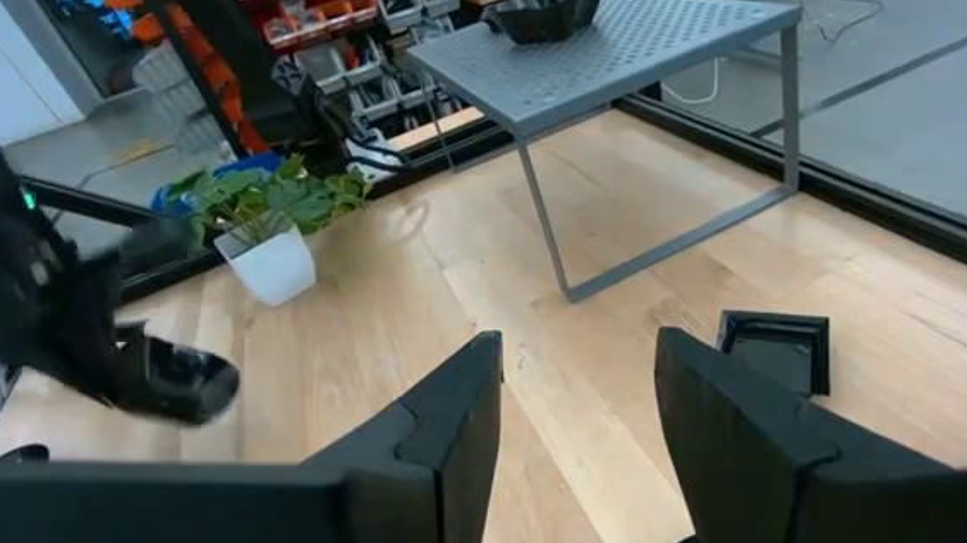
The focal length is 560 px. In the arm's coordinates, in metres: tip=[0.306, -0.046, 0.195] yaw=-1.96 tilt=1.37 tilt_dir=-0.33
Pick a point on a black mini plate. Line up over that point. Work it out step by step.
Black mini plate: at (782, 341)
Spot straight below the gripper: below the picture
Error right in the picture ≈ 0.102 m
Error up in the picture ≈ 0.180 m
Picture right, in the arm's axes = (cos(yaw), sin(yaw)) = (cos(-1.96), sin(-1.96)) = (-0.379, -0.925)
Picture up, in the arm's axes = (-sin(yaw), cos(yaw)) = (0.925, -0.379)
Move = error right × picture right + error up × picture up = 0.102 × (-0.379, -0.925) + 0.180 × (0.925, -0.379) = (0.128, -0.163) m
Target = tip + move = (0.306, -0.046) + (0.128, -0.163) = (0.434, -0.209) m
Length of the move = √(0.128² + (-0.163)²) = 0.207 m
Lined up before the move (within 0.02 m)? 0.207 ≥ 0.02, so no
